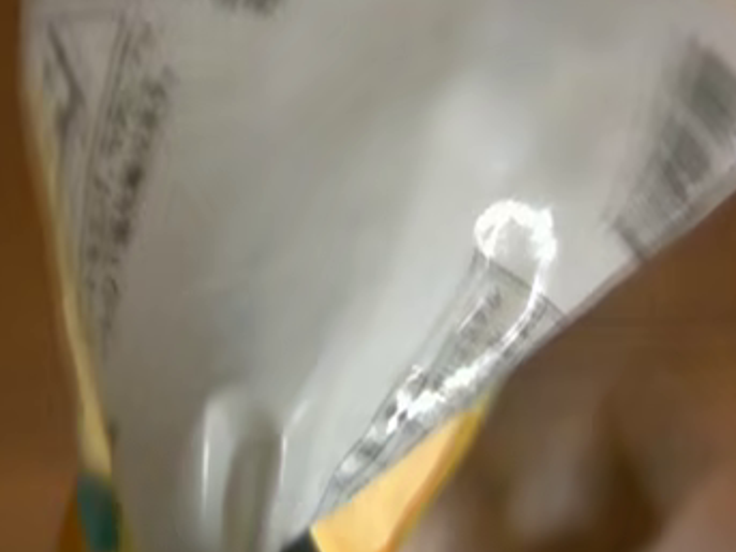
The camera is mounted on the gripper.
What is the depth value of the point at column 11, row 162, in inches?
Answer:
10.9 in
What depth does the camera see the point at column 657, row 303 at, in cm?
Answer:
45.3 cm
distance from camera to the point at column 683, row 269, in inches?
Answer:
18.1 in
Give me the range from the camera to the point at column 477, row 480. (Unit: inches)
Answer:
15.8 in
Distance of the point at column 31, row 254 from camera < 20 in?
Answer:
yes
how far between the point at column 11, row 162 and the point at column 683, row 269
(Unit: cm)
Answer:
39.0 cm
